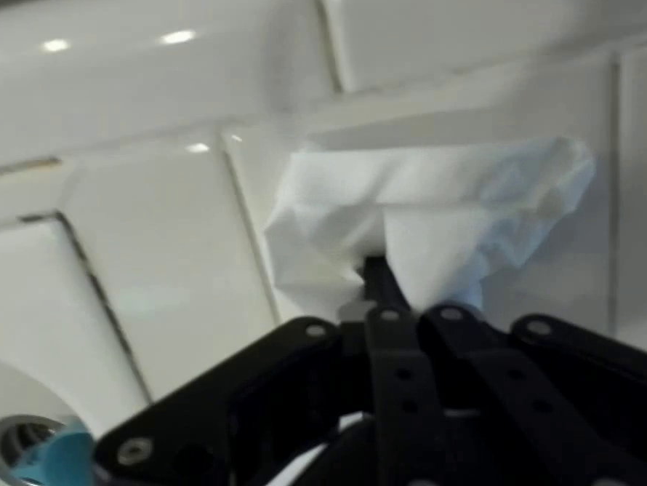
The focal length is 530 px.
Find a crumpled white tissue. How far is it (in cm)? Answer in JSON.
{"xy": [447, 210], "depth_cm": 15.1}
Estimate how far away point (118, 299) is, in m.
0.185
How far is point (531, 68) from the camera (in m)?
0.143
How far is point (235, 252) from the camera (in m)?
0.173
